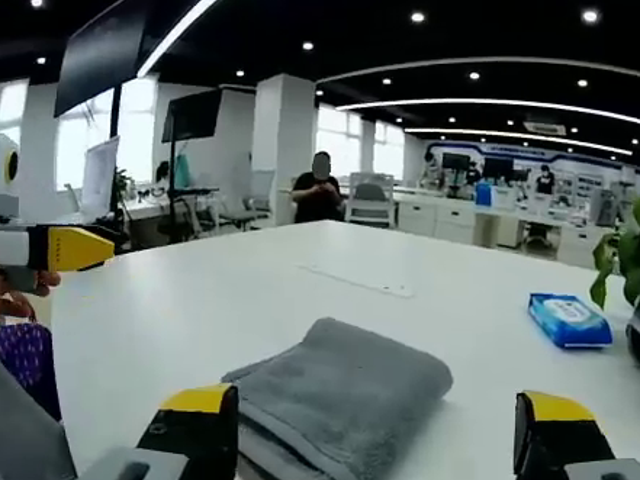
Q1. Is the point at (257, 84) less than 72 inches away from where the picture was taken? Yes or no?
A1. no

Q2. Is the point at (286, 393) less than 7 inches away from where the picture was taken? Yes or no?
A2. no

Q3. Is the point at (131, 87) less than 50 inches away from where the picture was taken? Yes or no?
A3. no

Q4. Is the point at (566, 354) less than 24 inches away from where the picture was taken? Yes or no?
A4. yes

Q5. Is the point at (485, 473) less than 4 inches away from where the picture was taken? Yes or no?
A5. no

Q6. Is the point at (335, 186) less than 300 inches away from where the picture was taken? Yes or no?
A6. yes

